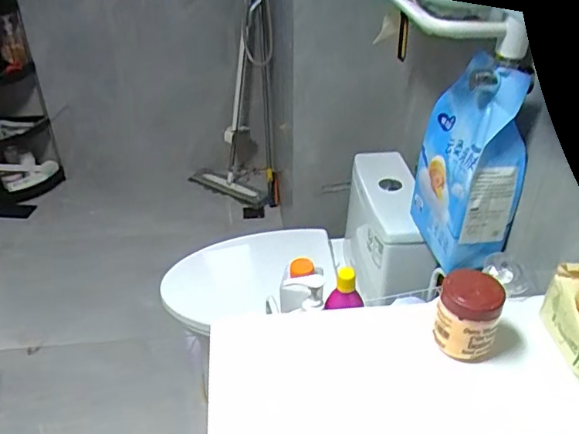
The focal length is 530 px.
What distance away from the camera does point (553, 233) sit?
2.774 feet

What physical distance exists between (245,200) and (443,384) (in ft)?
5.922

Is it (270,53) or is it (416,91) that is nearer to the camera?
(416,91)

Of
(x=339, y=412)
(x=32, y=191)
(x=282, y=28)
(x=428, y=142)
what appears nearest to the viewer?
(x=339, y=412)

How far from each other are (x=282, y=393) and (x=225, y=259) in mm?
948

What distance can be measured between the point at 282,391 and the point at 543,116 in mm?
571

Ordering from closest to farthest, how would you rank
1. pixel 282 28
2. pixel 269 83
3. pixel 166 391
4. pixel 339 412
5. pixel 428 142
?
1. pixel 339 412
2. pixel 428 142
3. pixel 166 391
4. pixel 282 28
5. pixel 269 83

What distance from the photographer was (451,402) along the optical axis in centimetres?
64.5

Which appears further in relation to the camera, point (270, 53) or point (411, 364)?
point (270, 53)

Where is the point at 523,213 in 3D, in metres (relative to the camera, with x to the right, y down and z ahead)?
(0.402, -0.006, 0.907)

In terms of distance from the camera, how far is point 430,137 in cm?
101.1

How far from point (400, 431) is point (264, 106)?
1804 millimetres

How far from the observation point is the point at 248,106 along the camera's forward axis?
2261mm

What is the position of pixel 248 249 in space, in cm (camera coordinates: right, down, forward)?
(-12.2, 9.7, 156.6)

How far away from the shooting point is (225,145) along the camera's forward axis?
2.424m

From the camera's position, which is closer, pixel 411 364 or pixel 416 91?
pixel 411 364

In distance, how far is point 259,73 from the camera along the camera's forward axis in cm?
211.4

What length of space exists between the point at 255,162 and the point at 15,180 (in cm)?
116.4

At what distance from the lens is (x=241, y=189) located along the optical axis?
2.599 meters

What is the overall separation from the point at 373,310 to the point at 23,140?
2280 millimetres

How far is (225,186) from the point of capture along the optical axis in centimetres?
257.9

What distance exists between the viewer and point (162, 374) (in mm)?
1651

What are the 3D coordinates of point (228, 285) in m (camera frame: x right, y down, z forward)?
(-0.183, 0.204, 1.582)
